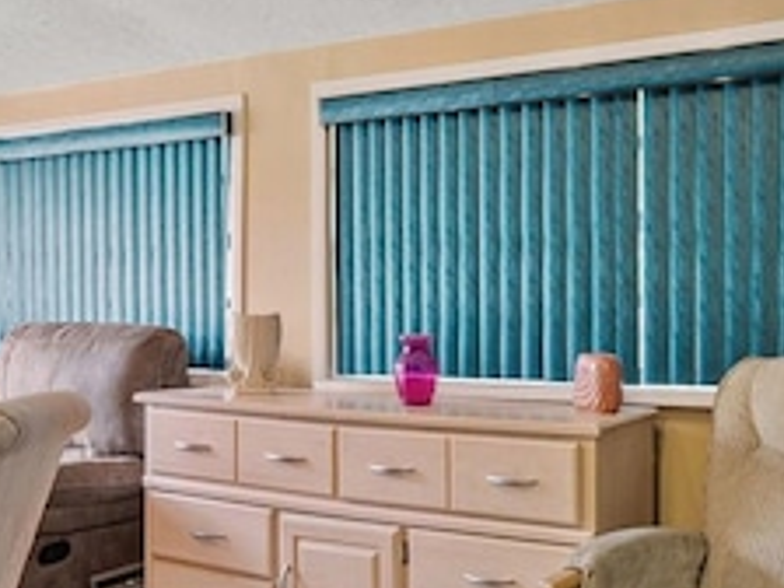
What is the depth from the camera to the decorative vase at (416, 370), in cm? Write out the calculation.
Edge pixels: (416, 332), (416, 408)
Real size parallel to the image plane ≈ 24.1 cm
Size in the image = 408 − 332 = 76 px
Focal length ≈ 990 px
Distance from the camera = focal length × real size / size in the image = 990 × 24.1 / 76 = 313.9 cm
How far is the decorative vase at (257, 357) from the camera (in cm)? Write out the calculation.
Edge pixels: (256, 313), (253, 390)
Real size parallel to the image plane ≈ 27.2 cm
Size in the image = √((256 − 253)² + (390 − 313)²) = 77 px
Distance from the camera = focal length × real size / size in the image = 990 × 27.2 / 77 = 349.7 cm
